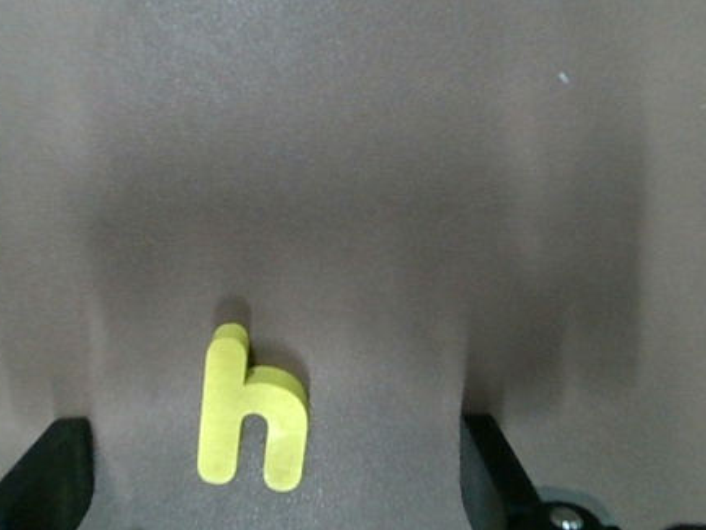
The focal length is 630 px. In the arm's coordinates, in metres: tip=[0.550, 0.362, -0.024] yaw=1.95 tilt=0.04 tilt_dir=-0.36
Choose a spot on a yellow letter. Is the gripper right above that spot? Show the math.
Yellow letter: at (237, 393)
Going straight down, the gripper lands at: (276, 426)
Gap right in the image ≈ -0.005 m
Gap up in the image ≈ 0.022 m
Image right, in the arm's axes = (cos(yaw), sin(yaw)) = (cos(1.95), sin(1.95)) = (-0.370, 0.929)
Image up, in the arm's axes = (-sin(yaw), cos(yaw)) = (-0.929, -0.370)
Move = gap right · image right + gap up · image up = -0.005 · (-0.370, 0.929) + 0.022 · (-0.929, -0.370) = (-0.019, -0.013) m
New position = tip + move = (0.550, 0.362) + (-0.019, -0.013) = (0.531, 0.349) m
Distance to move = √((-0.019)² + (-0.013)²) = 0.023 m
Lined up (within 0.02 m)? 0.023 ≥ 0.02, so no
